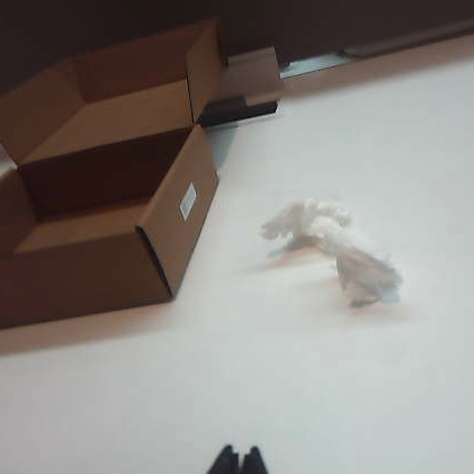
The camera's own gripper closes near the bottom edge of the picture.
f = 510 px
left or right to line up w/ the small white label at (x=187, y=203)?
left
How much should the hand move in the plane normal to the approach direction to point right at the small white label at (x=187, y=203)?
8.2 cm to the left; 9.2 cm down
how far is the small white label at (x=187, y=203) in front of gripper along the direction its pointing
about 32.2 cm
